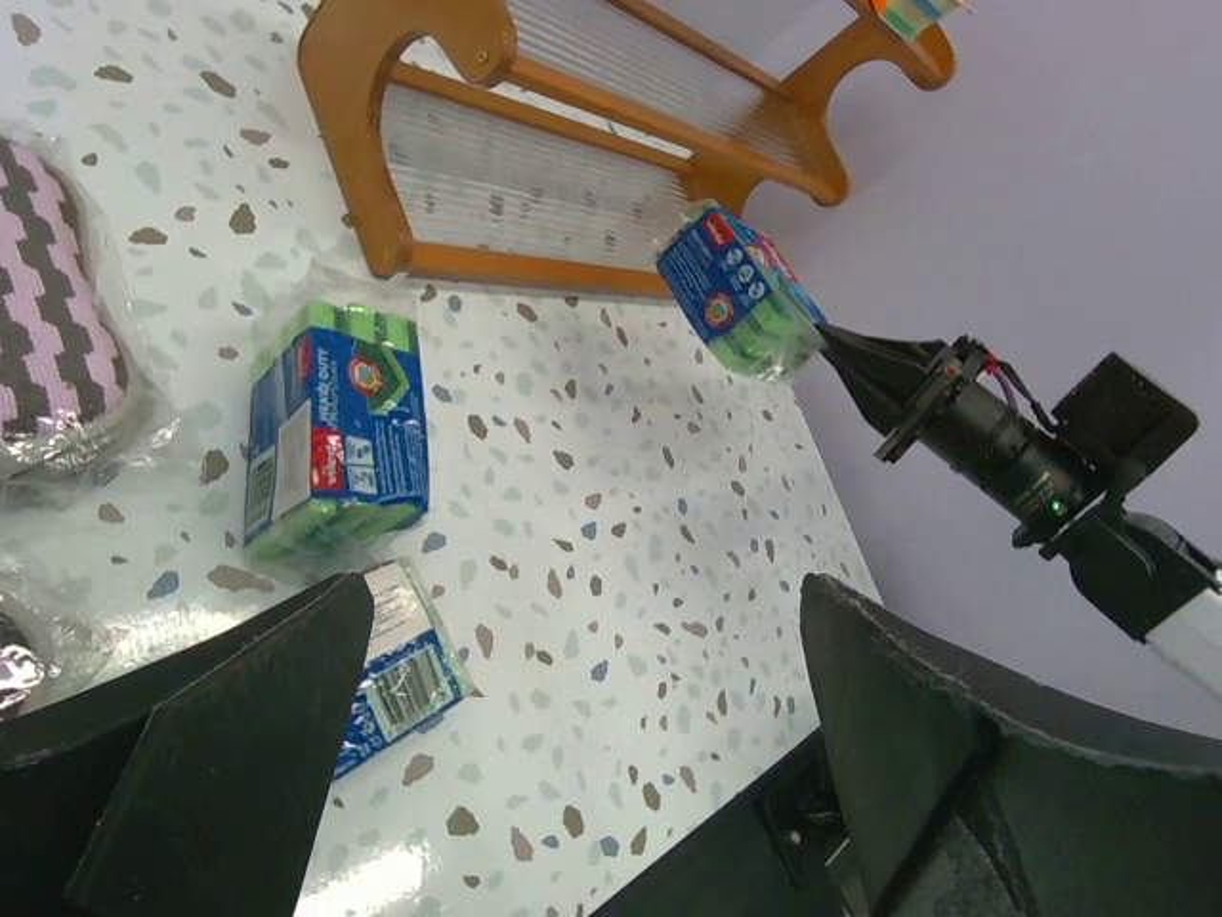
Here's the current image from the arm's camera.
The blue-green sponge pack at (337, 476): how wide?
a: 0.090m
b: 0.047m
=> a
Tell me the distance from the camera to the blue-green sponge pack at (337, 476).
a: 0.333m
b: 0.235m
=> a
